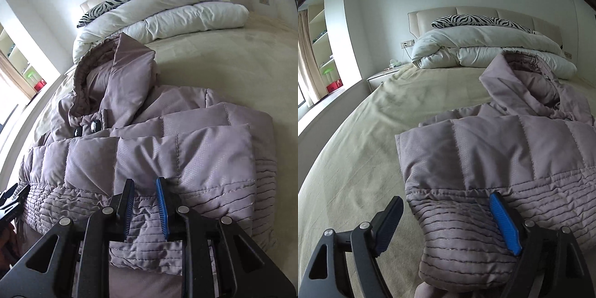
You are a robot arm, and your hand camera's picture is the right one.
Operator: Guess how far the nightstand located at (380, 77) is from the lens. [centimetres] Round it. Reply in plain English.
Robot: The nightstand located at (380, 77) is at a depth of 124 centimetres.
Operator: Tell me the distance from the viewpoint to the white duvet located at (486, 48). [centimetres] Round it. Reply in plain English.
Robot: The white duvet located at (486, 48) lies at roughly 54 centimetres from the camera.
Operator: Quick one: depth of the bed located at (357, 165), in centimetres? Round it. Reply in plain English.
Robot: Relative to the camera, the bed located at (357, 165) sits at a depth of 19 centimetres.
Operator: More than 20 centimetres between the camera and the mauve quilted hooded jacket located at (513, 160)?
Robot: no
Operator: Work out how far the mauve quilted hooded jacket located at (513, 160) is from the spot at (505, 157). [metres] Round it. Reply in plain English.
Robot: The mauve quilted hooded jacket located at (513, 160) and the spot at (505, 157) are 0.01 metres apart.
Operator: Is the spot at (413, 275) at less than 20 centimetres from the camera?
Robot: yes
